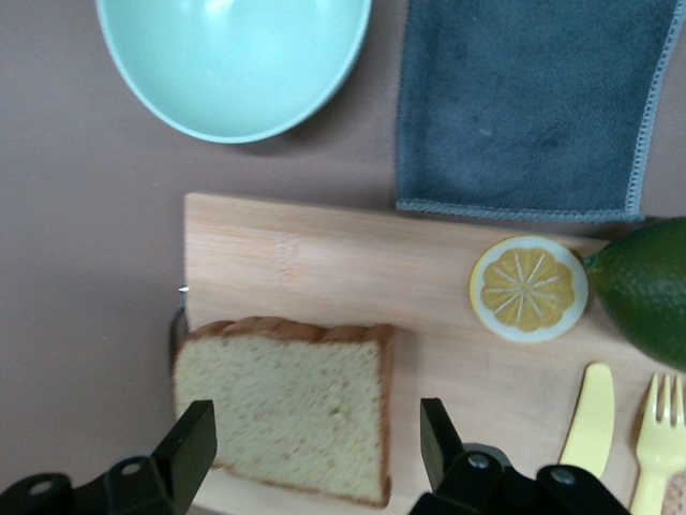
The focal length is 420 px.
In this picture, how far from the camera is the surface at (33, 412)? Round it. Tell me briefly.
The surface at (33, 412) sits about 35cm away.

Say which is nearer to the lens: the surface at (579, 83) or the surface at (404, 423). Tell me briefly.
That's the surface at (579, 83).

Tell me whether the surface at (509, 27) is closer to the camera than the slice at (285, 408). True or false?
true

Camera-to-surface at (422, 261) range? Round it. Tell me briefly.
The camera is 23cm from the surface at (422, 261).

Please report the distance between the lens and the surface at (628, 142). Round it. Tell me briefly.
Maybe 20cm.

